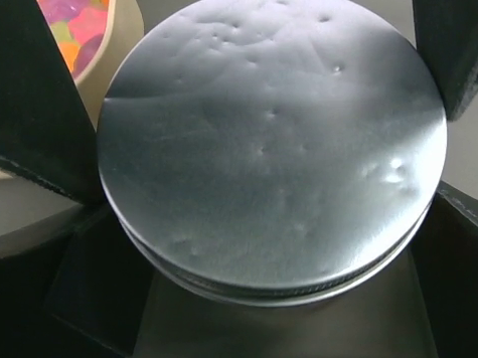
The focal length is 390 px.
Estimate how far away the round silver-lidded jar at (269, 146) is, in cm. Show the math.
Actual size ≈ 7.7 cm
Endpoints: (99, 146), (445, 146)
Apparent size = 445 - 99 = 346 px
Distance from the camera = focal length × actual size / apparent size = 390 × 7.7 / 346 = 8.7 cm
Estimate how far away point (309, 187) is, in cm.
8.2
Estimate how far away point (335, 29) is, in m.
0.102
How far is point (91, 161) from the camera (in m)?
0.104
